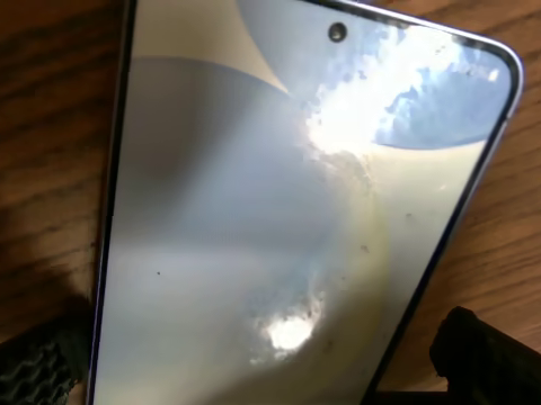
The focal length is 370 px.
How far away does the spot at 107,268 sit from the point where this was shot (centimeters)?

8.8 cm.

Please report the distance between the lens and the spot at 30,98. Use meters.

0.069 m.

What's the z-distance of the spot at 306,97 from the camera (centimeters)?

8.6 cm.

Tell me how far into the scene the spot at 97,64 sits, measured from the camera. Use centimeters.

7.1 cm.

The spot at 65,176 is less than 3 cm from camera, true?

No.

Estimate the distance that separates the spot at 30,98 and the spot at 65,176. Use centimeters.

1.7 cm.

